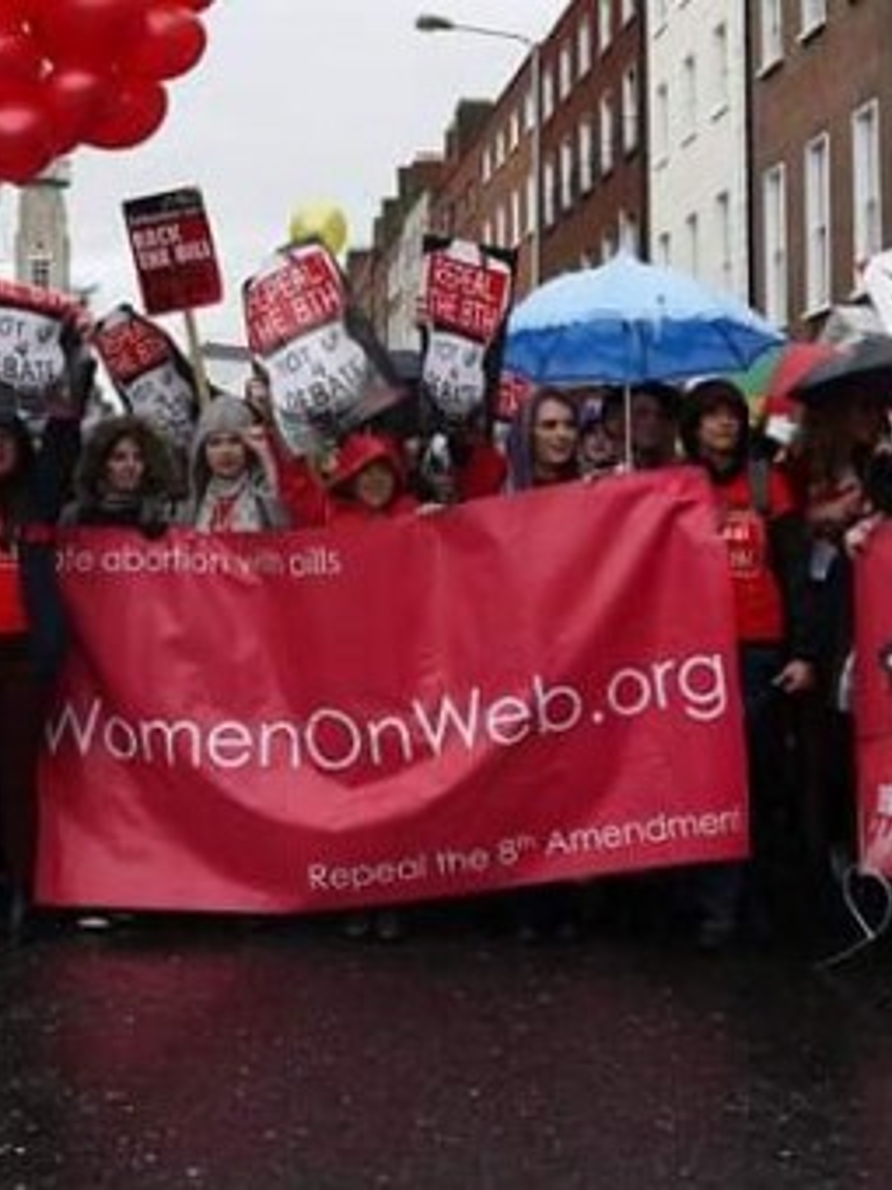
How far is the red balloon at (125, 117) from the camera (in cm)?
744.9
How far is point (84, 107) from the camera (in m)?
7.086
